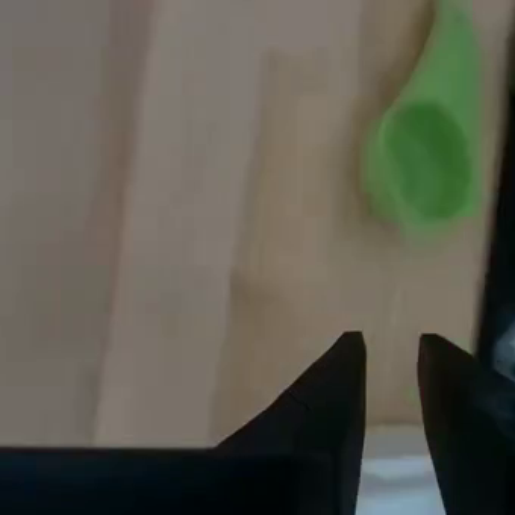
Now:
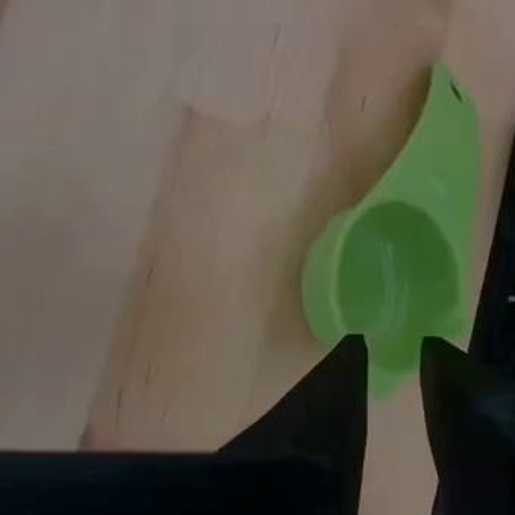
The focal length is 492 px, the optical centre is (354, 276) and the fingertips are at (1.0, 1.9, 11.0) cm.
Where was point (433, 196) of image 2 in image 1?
[446, 94]
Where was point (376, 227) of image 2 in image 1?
[404, 126]
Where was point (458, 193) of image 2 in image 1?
[464, 90]
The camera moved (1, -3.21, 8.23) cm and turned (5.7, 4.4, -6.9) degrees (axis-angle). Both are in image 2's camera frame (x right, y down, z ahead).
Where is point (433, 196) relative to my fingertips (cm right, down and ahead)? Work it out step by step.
Match in image 1: (446, 94)
Lens distortion: small
Corrected for the turn = (446, 94) rotated by (-5.7, -4.4, 6.9) degrees = (423, 159)
Shift in y = 159 − 196 = -37 px
Pixels from centre = 159 − 276 = -117 px
Depth = (focal length × move down − pixels from centre × move ahead) ÷ shift = (492 × (-3.21) − (-117) × 8.23) ÷ (-37) = (-1579.32 − (-962.91)) ÷ (-37) = -616.41 ÷ (-37) = 16.7 cm
Right of the camera = (x − centre x) × depth ÷ focal length = (433 − 354) × 16.7 ÷ 492 = 2.7 cm
Down from the camera = (y − centre y) × depth ÷ focal length = (196 − 276) × 16.7 ÷ 492 = -2.7 cm
Offset = (right, down, depth) − fingertips = (2.7, -2.7, 16.7) − (1.0, 1.9, 11.0) = (1.7, -4.6, 5.7) cm
Between the fingers? no
